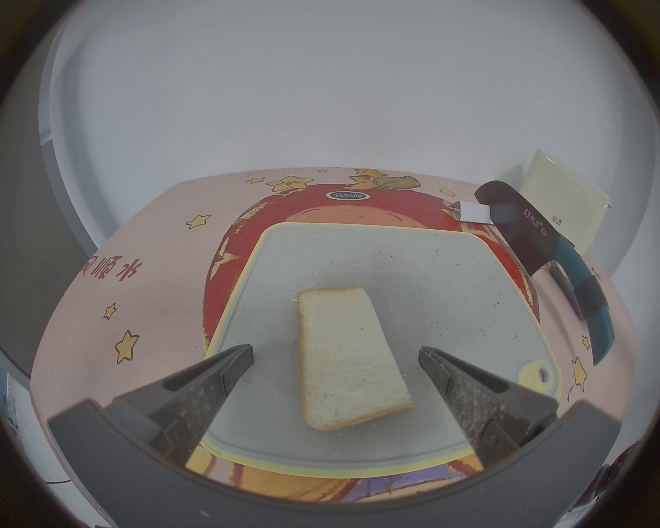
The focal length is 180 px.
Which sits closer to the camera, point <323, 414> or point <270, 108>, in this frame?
That would be point <323, 414>.
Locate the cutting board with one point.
<426, 275>
